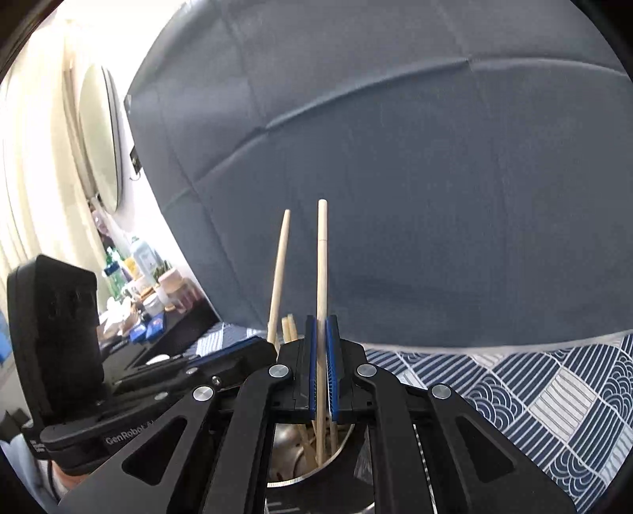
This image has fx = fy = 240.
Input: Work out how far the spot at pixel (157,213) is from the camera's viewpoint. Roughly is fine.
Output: It's about 48cm away.
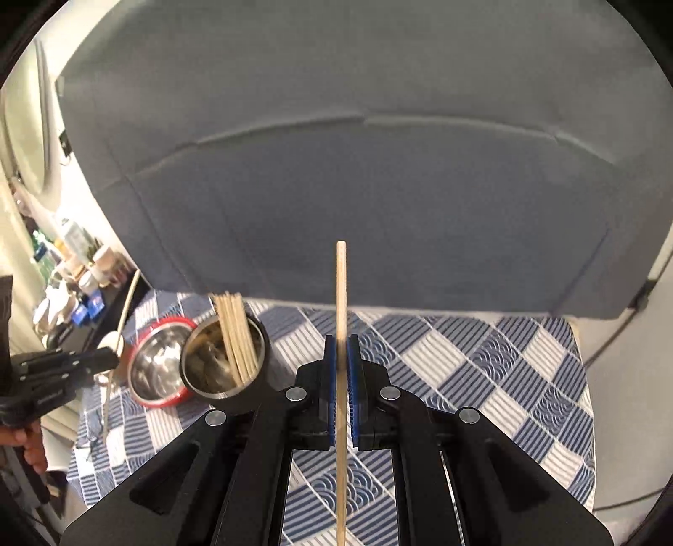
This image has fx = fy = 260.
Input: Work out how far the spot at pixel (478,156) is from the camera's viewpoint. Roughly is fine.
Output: It's about 22cm away.
